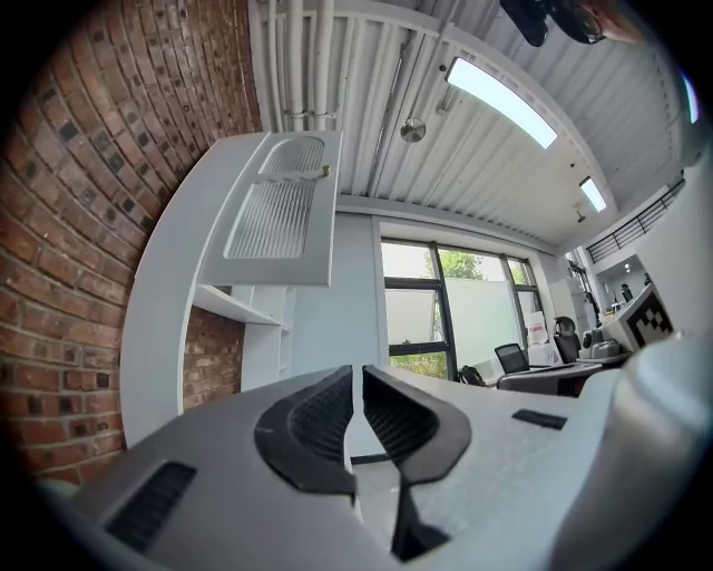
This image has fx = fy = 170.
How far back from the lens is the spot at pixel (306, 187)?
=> 39.0 cm.
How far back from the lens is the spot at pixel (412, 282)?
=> 213.7 cm.
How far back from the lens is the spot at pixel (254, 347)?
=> 84.9 cm.
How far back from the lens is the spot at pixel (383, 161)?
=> 155.9 cm.
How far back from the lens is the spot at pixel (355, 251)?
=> 185.2 cm.
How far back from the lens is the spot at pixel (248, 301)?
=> 54.5 cm.
